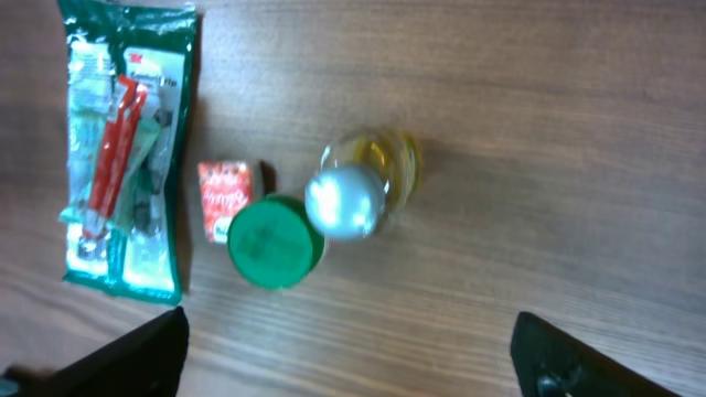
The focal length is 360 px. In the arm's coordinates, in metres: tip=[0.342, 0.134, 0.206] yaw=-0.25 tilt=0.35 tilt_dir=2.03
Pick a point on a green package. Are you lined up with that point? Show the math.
Green package: pixel (130, 40)
Spot straight below the gripper: (409, 197)
Offset right in the picture: about -0.260 m
Offset up in the picture: about 0.138 m
Picture right, in the arm's axes = (cos(yaw), sin(yaw)) = (cos(-0.25), sin(-0.25)) = (0.969, -0.247)
Picture up, in the arm's axes = (-sin(yaw), cos(yaw)) = (0.247, 0.969)
Move = offset right * picture right + offset up * picture up = -0.260 * (0.969, -0.247) + 0.138 * (0.247, 0.969) = (-0.218, 0.198) m
Goal = tip + move = (0.342, 0.134) + (-0.218, 0.198) = (0.124, 0.332) m
Distance to move = sqrt((-0.218)^2 + 0.198^2) = 0.294 m
Lined up (within 0.02 m)? 0.294 >= 0.02, so no
